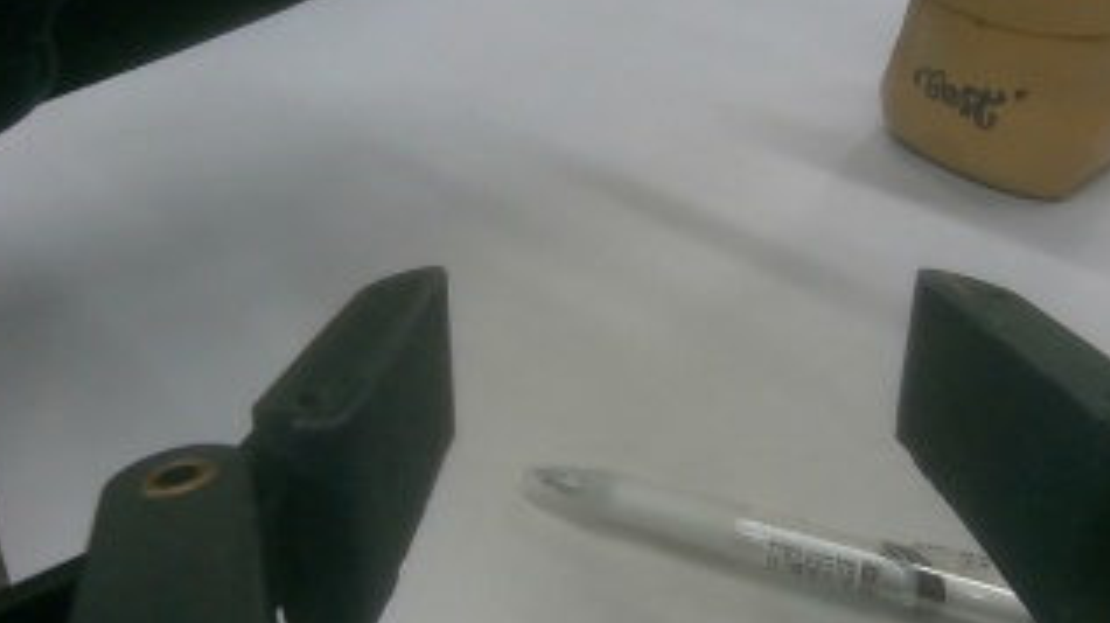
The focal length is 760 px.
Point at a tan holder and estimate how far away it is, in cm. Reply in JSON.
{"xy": [1034, 47], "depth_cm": 21.7}
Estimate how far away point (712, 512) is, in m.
0.17
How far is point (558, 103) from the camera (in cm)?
34.1
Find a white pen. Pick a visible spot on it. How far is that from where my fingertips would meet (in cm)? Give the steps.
Where the fingertips would meet: at (668, 310), depth ≈ 11.2 cm
White pen: at (936, 579), depth ≈ 15.3 cm
Ahead = object depth - fingertip depth = 15.3 - 11.2 = 4.1 cm
Right of the fingertips ≈ 5.8 cm
Down from the fingertips ≈ 5.7 cm
Total distance = √(ahead² + right² + down²) = √(4.1² + 5.8² + 5.7²) = 9.1 cm
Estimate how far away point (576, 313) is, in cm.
24.0
